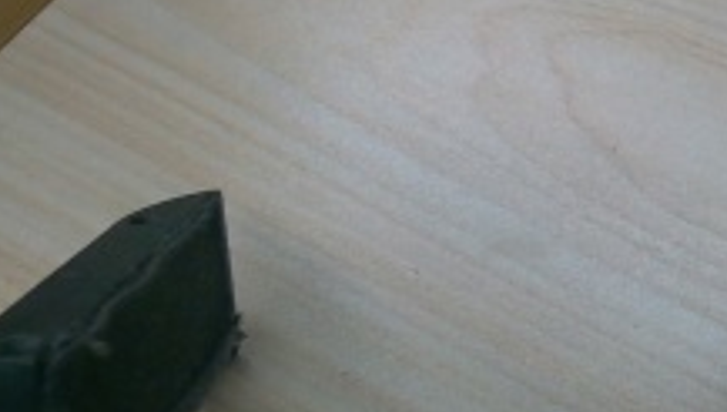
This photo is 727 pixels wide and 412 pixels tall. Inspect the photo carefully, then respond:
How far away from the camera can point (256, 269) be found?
0.107 meters

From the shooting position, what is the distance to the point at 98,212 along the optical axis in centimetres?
11.6

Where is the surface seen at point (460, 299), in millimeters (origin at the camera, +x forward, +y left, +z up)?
(100, -14, -13)

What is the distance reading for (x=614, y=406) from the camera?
3.56 inches

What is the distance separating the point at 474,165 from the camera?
110mm

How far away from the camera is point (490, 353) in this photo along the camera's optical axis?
0.096 meters

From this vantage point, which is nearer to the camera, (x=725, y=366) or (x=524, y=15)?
(x=725, y=366)

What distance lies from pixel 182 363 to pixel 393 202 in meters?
0.041

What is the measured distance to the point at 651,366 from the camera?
0.092 metres

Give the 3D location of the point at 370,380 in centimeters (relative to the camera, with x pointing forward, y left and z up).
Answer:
(9.8, -0.1, -2.3)

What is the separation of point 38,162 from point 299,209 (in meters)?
0.042

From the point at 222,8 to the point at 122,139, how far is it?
2.9cm

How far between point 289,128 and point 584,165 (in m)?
0.046

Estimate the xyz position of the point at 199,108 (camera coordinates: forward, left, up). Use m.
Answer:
(0.122, 0.026, 0.016)

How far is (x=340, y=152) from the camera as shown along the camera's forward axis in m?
0.114

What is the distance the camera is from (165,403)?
0.246 ft

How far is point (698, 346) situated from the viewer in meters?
0.092

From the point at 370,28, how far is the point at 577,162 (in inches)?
1.69
